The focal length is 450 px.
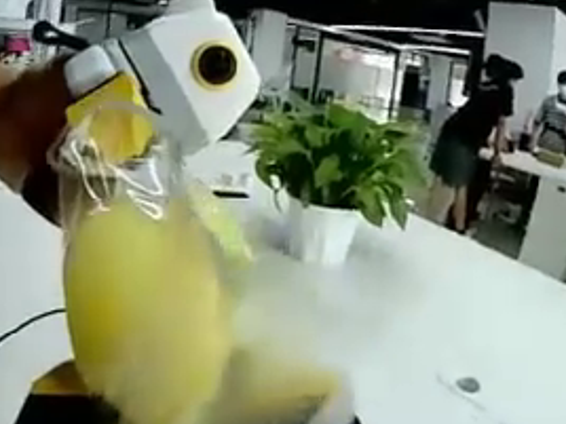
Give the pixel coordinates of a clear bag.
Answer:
(144,313)

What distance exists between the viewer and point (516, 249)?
3.492m

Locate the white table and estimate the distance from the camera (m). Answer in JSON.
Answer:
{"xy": [503, 355], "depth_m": 0.654}

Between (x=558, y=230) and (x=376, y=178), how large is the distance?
2610 mm

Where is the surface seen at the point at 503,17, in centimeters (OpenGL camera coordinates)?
(305.1, 238.4, -496.7)

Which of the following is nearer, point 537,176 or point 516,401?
point 516,401

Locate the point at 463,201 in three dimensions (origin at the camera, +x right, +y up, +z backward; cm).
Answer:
(149.8, 5.0, -346.1)

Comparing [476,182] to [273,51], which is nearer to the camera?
[476,182]

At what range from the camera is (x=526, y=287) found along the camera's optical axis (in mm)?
913

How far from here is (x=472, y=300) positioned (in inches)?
33.03

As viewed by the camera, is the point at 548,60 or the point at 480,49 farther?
the point at 480,49

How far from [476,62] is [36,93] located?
6.133 m

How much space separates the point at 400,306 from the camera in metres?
0.789

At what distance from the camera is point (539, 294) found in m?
0.886

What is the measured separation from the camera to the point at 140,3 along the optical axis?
516.0 cm

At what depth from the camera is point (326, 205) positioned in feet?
2.836

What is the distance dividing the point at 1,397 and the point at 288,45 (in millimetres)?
5789

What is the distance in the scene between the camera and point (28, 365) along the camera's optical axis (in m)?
0.461

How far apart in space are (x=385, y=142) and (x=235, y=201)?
0.525 meters
